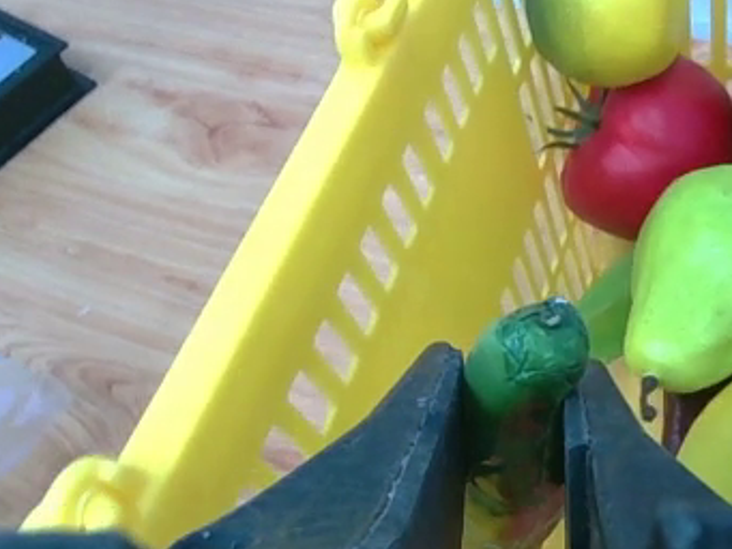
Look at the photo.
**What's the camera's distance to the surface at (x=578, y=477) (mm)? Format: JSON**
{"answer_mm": 98}

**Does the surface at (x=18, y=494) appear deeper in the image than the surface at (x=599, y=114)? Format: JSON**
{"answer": true}

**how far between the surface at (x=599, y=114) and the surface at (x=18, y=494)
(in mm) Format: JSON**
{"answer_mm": 339}

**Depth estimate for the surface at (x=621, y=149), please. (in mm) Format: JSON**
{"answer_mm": 346}

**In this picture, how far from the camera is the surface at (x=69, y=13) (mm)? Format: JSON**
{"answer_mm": 733}

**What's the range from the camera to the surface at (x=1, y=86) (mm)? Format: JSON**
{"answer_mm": 635}

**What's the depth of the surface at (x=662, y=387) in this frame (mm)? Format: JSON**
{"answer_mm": 277}

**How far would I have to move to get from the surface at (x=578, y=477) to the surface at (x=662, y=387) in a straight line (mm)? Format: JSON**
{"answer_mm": 192}

